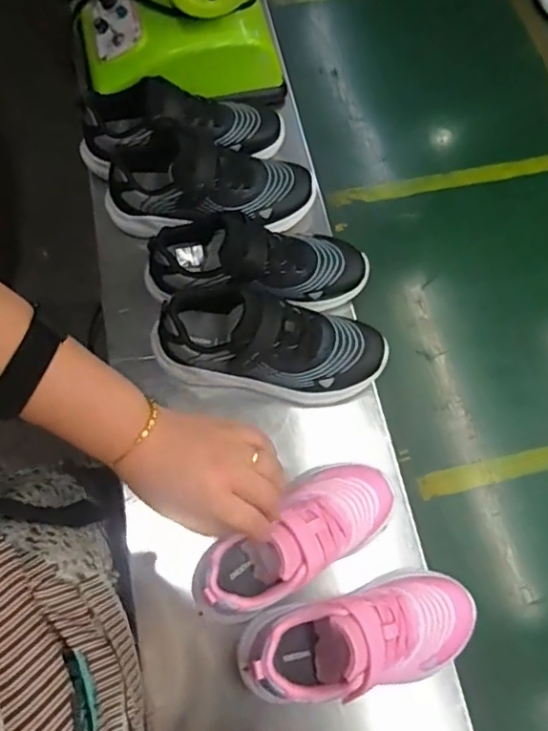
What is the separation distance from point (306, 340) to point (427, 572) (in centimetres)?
23.2

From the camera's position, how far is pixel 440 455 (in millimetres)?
602

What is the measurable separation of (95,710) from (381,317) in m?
0.445

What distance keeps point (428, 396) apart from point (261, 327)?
8.72 inches

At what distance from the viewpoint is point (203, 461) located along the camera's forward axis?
1.280 ft

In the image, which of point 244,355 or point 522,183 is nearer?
point 244,355

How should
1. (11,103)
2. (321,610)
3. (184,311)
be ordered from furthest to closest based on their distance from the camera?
1. (11,103)
2. (184,311)
3. (321,610)

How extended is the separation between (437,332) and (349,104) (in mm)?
340

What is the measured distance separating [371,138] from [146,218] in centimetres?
33.3

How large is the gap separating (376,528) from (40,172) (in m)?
1.498

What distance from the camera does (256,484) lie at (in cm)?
40.1

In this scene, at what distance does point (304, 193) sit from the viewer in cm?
63.1

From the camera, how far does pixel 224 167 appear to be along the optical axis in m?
0.594

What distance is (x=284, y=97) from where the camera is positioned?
710 millimetres

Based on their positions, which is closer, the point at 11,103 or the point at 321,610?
the point at 321,610

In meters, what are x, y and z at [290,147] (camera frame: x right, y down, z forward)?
(0.020, -0.278, 0.727)

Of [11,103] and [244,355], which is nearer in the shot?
[244,355]

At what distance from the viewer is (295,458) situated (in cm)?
56.5

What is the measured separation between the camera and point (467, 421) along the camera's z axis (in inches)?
24.28

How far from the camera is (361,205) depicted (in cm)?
69.8

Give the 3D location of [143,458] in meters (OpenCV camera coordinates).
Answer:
(-0.087, 0.061, 0.385)

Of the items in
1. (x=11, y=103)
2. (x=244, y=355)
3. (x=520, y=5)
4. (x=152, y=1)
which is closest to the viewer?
(x=244, y=355)

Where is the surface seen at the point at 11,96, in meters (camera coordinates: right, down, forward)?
(-0.699, -0.717, 1.506)
